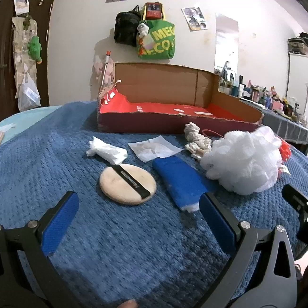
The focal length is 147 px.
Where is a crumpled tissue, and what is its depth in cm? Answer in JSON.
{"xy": [107, 152], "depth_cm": 16.9}
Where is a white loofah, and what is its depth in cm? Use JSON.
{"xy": [241, 163], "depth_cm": 10.6}
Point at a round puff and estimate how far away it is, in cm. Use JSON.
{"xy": [127, 185], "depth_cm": 12.9}
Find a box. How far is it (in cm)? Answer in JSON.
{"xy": [163, 122], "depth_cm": 24.1}
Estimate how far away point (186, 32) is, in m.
0.983
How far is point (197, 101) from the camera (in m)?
0.471
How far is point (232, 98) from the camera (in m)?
0.346
